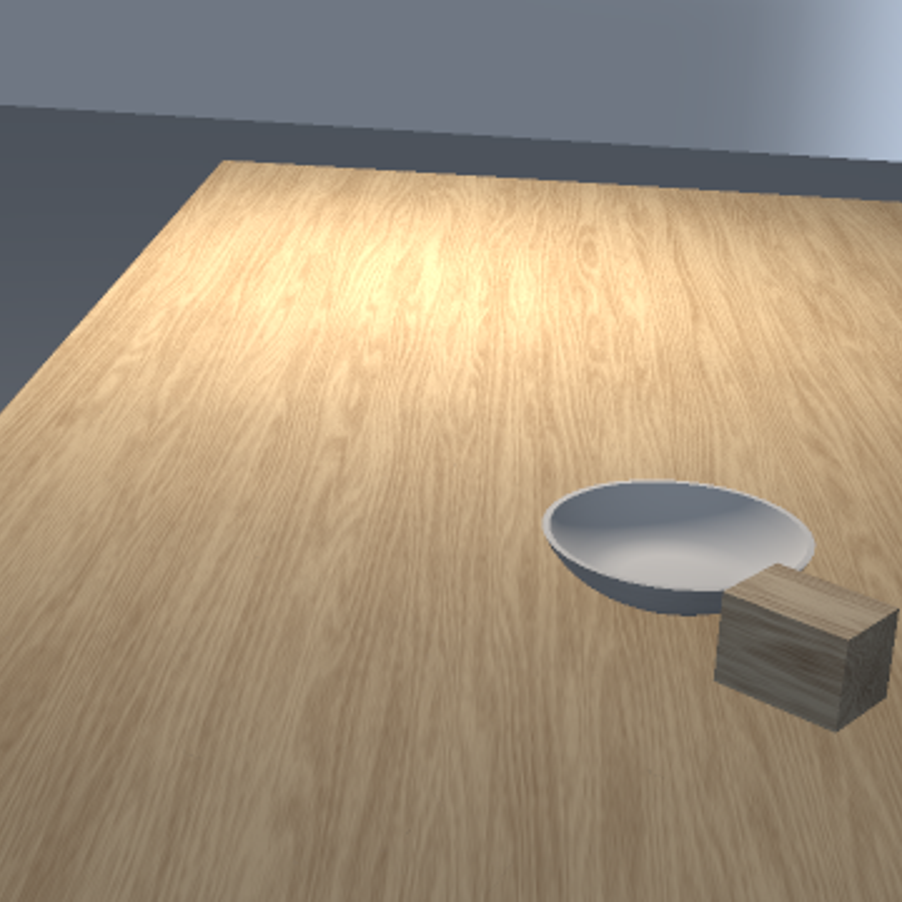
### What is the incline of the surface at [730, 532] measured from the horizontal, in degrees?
Approx. 41 deg.

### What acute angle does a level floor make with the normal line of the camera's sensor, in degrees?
Approx. 21 deg.

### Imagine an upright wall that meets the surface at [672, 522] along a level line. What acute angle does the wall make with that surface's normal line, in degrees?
Approx. 40 deg.

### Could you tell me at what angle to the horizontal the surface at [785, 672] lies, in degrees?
Approx. 90 deg.

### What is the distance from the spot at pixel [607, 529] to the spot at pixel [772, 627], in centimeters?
Approx. 14cm.

